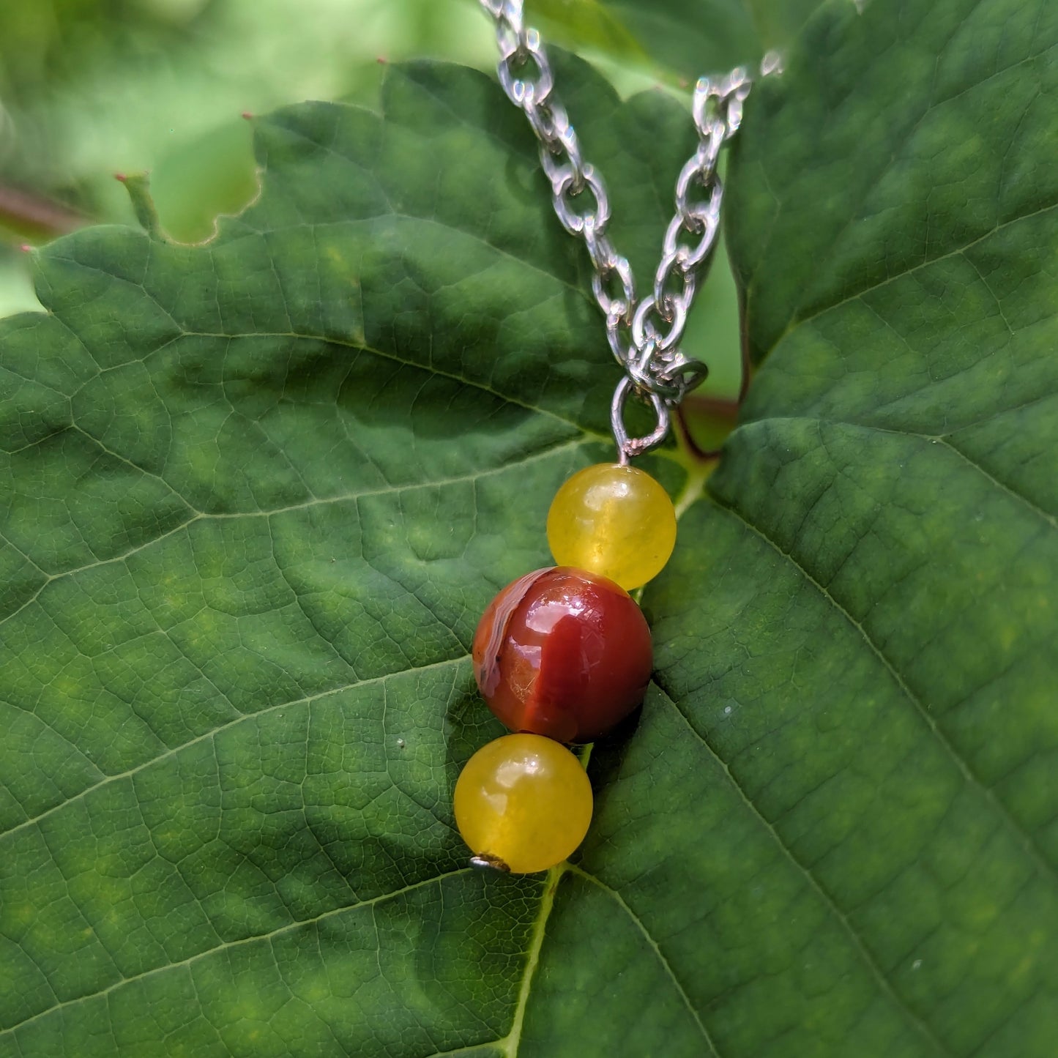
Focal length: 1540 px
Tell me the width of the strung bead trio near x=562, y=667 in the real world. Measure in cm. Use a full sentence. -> A grasp on the strung bead trio near x=562, y=667 requires a jaw opening of about 0.8 centimetres.
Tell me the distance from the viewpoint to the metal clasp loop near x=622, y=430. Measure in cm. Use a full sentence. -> The metal clasp loop near x=622, y=430 is at a depth of 7.8 centimetres.
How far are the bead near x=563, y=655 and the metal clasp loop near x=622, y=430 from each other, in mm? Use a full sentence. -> The real-world distance between the bead near x=563, y=655 and the metal clasp loop near x=622, y=430 is approximately 14 millimetres.
